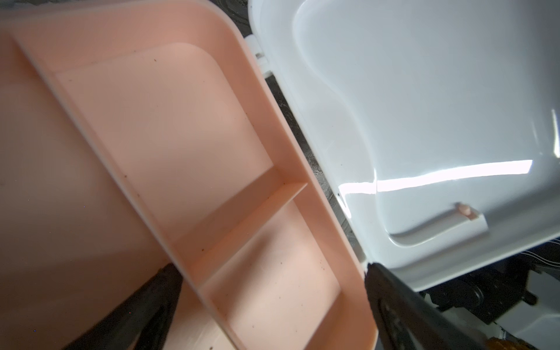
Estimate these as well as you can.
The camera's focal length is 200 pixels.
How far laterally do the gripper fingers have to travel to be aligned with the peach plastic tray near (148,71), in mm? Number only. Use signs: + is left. 64
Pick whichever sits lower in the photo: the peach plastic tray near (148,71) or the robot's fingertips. the robot's fingertips
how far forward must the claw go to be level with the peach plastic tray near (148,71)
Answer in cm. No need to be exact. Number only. 5
